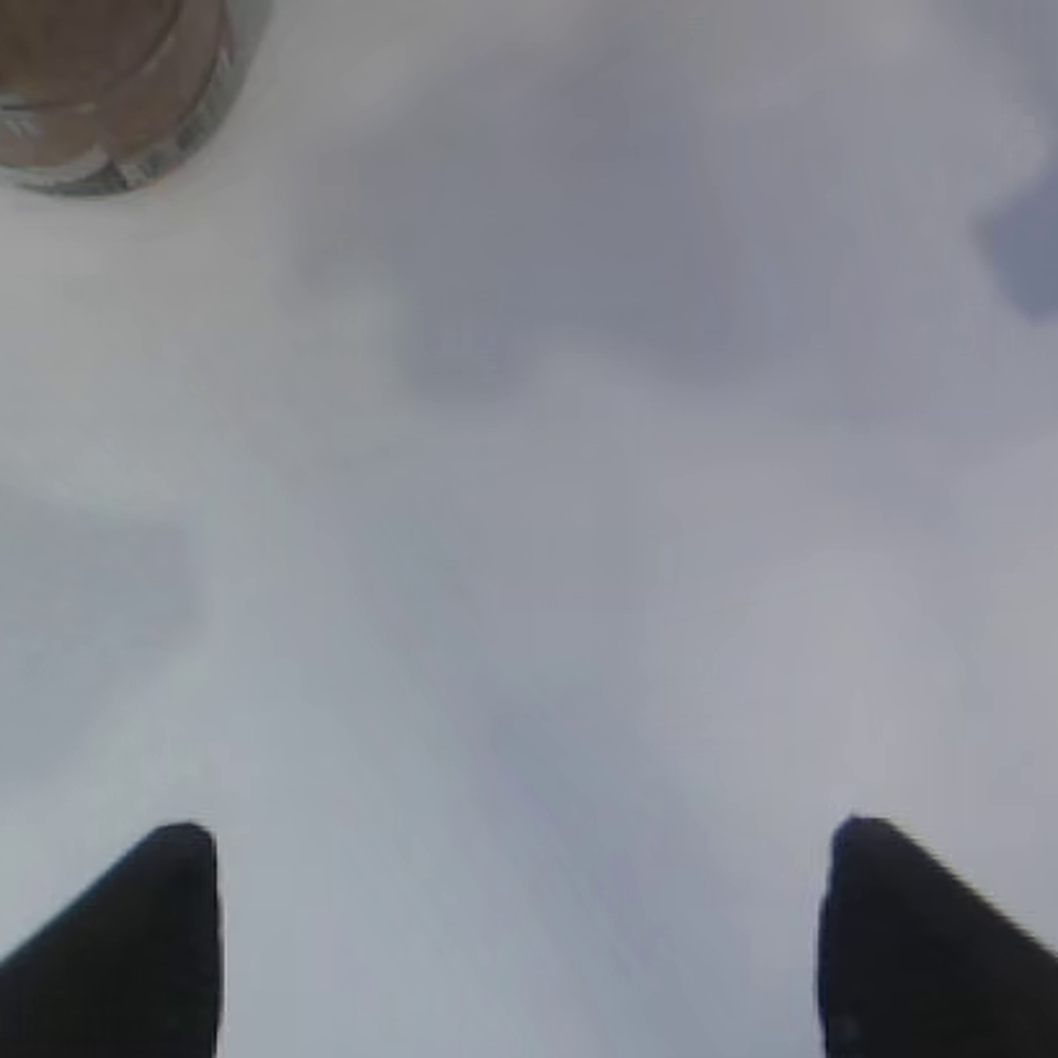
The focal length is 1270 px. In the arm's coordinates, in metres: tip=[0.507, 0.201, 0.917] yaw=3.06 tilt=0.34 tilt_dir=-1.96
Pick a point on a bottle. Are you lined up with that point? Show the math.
Bottle: at (81, 96)
Going straight down, the gripper lands at: (437, 702)
Error right in the picture ≈ -0.058 m
Error up in the picture ≈ 0.101 m
Picture right, in the arm's axes = (cos(yaw), sin(yaw)) = (cos(3.06), sin(3.06)) = (-0.997, 0.082)
Picture up, in the arm's axes = (-sin(yaw), cos(yaw)) = (-0.082, -0.997)
Move = error right × picture right + error up × picture up = -0.058 × (-0.997, 0.082) + 0.101 × (-0.082, -0.997) = (0.050, -0.105) m
Target = tip + move = (0.507, 0.201) + (0.050, -0.105) = (0.557, 0.096) m
Distance to move = √(0.050² + (-0.105)²) = 0.116 m
Lined up (within 0.02 m)? 0.116 ≥ 0.02, so no
